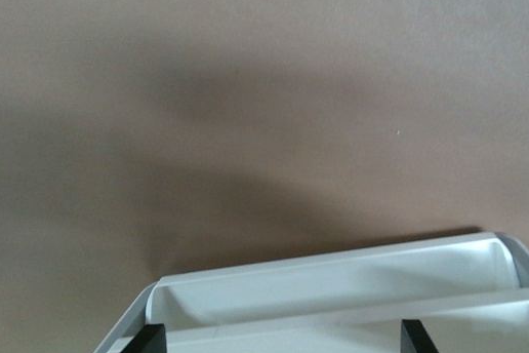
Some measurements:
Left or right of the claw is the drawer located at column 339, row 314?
right

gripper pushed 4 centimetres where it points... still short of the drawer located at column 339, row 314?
yes

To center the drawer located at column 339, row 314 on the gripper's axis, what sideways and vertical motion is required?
2.7 centimetres to the right, 2.0 centimetres down

